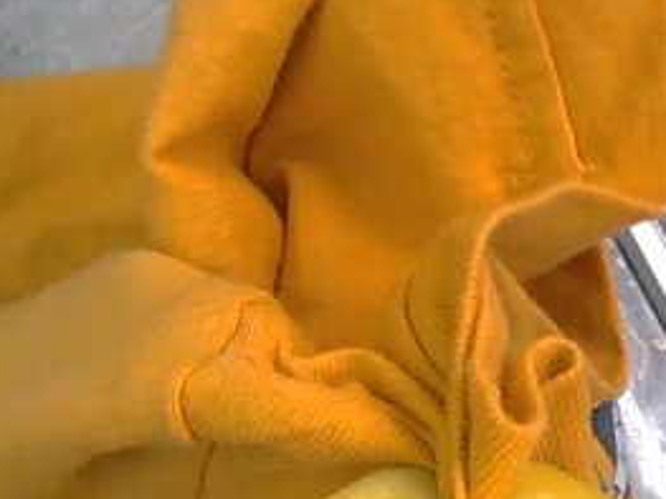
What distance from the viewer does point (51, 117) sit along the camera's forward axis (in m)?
0.34

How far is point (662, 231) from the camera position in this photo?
1.131 ft

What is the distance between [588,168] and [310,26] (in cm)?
3.7

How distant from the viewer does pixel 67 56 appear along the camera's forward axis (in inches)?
14.20

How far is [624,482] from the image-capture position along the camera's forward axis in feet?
1.05

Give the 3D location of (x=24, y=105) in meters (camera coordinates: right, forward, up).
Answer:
(-0.104, 0.347, 0.050)

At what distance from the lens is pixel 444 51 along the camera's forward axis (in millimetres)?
111

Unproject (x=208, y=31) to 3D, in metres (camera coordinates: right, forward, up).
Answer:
(-0.014, 0.115, 0.025)

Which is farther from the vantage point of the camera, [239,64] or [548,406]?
[239,64]

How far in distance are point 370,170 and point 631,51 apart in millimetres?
34

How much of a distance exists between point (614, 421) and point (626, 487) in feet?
0.07

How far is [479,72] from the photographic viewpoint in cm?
11.1

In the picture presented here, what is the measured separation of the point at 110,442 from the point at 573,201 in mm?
54

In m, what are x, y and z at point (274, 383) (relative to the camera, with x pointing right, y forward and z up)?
(-0.005, 0.093, -0.012)

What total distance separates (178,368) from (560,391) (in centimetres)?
3.5

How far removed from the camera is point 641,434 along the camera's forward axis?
0.33 metres

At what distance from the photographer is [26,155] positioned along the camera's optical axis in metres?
0.34

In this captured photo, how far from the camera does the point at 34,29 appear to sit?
0.36 m

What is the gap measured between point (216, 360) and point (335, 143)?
0.04 metres
